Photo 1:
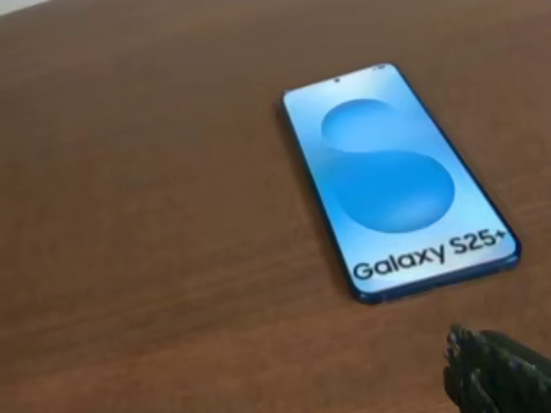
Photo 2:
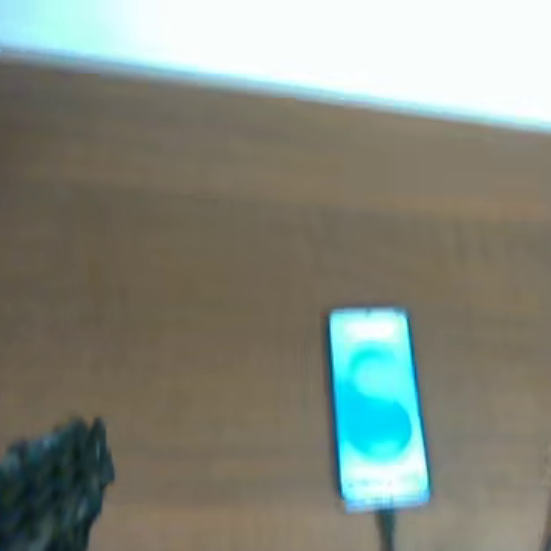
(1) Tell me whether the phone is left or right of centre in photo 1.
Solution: right
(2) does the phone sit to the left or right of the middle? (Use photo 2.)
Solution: right
